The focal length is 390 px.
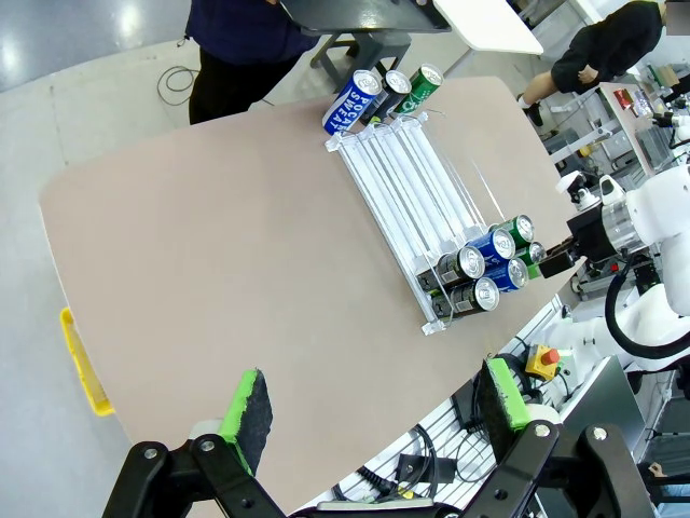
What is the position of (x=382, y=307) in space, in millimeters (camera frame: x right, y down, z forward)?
(61, 70, 634)

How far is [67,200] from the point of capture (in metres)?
0.458

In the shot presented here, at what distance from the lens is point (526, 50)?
4.033 feet

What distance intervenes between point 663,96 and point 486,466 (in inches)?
131.40

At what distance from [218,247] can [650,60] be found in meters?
3.866

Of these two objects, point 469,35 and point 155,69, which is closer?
point 469,35

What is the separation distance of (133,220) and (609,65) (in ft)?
8.027

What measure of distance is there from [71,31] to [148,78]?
1.892ft

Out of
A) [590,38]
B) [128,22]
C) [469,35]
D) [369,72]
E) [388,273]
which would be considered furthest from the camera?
[590,38]

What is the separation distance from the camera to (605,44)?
157.3 cm

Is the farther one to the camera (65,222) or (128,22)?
(128,22)

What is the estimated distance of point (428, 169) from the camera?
2.471 feet

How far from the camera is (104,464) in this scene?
1038mm

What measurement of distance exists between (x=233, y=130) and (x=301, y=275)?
26.5 cm

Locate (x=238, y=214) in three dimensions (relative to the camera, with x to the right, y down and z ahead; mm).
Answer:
(-158, -75, 568)

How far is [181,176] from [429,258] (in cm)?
43.9

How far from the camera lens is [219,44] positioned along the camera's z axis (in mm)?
712

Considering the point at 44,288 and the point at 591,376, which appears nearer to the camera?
the point at 591,376

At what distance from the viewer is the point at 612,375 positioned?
103.1 cm

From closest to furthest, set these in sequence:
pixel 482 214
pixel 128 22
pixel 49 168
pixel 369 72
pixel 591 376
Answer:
pixel 369 72 → pixel 482 214 → pixel 591 376 → pixel 49 168 → pixel 128 22

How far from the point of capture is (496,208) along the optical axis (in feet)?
2.719

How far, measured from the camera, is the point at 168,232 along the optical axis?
51.6 cm

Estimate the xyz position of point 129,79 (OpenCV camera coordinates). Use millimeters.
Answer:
(-961, -827, 1430)
